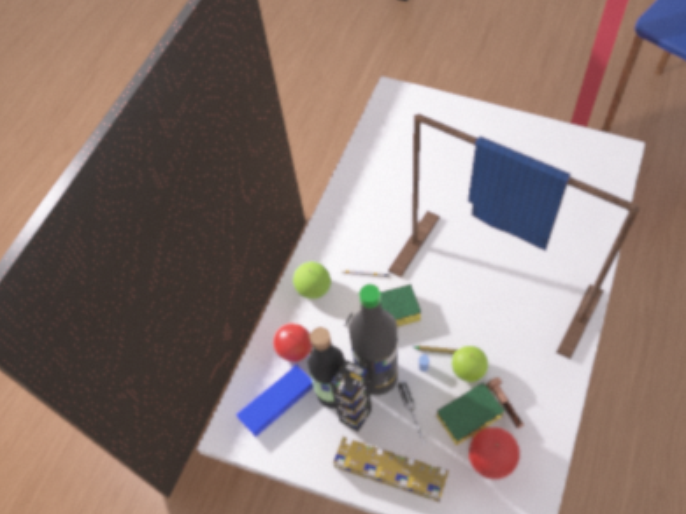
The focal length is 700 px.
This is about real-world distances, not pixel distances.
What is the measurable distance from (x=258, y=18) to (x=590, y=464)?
4.566 ft

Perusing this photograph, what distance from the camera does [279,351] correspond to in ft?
4.021

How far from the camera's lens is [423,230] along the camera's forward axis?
1.379m

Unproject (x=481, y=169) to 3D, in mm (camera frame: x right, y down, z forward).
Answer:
(212, -133, 1070)

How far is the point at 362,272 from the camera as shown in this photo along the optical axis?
1.343 meters

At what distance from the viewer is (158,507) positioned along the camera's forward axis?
1.861m

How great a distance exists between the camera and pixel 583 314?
48.15 inches

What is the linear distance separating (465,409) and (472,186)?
0.371 meters

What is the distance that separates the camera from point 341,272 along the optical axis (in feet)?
4.433

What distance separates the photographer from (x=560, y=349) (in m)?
1.222

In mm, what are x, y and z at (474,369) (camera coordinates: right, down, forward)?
(223, 190, 1171)

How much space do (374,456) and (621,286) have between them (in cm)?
128.6

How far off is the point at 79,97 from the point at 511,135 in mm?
1773

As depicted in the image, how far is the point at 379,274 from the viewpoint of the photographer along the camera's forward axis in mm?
1338

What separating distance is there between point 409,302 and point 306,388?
24.1cm

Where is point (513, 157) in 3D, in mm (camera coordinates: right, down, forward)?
(247, -145, 1015)

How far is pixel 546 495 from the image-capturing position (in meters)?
1.101
